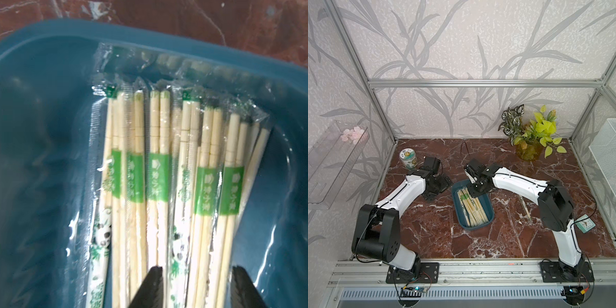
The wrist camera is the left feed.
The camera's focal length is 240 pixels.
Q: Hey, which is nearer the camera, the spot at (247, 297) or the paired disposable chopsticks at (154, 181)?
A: The spot at (247, 297).
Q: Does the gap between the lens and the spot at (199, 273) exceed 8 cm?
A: Yes.
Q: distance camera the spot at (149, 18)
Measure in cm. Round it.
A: Approximately 14 cm.
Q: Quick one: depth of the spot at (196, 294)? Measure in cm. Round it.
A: Approximately 15 cm.
